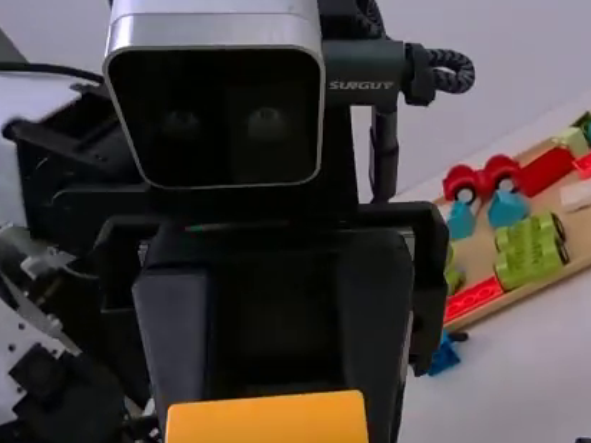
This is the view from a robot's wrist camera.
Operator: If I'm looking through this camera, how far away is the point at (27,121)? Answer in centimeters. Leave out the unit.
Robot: 24.7
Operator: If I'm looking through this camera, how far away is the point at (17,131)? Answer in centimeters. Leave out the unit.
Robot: 24.1
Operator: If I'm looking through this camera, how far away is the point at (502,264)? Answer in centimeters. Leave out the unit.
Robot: 49.6
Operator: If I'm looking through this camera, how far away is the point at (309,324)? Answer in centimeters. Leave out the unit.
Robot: 13.4
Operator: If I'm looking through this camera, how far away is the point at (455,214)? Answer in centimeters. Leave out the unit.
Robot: 62.6
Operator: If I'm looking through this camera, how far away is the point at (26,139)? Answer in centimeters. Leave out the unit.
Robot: 23.7
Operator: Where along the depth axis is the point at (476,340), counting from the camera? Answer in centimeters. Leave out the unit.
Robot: 47.6
